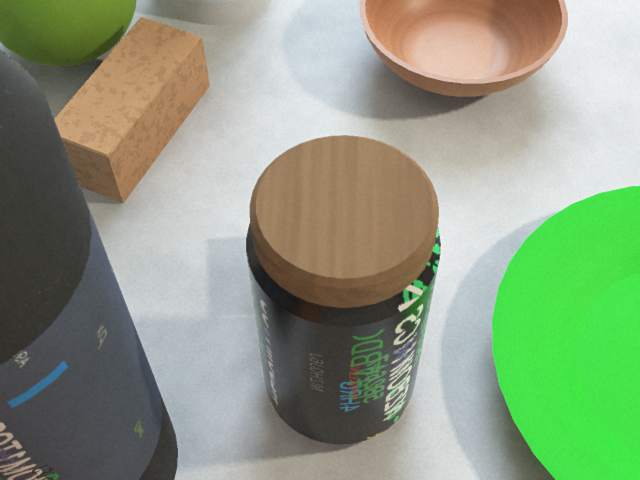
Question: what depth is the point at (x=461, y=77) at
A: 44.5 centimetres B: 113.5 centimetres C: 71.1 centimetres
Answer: A: 44.5 centimetres

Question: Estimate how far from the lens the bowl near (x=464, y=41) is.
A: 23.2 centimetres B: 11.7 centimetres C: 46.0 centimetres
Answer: C: 46.0 centimetres

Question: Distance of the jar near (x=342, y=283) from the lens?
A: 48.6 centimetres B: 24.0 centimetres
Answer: B: 24.0 centimetres

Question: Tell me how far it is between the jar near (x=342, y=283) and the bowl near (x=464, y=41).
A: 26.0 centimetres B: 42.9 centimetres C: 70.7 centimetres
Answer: A: 26.0 centimetres

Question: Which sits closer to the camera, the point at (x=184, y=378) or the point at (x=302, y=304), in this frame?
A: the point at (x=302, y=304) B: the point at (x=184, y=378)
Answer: A: the point at (x=302, y=304)

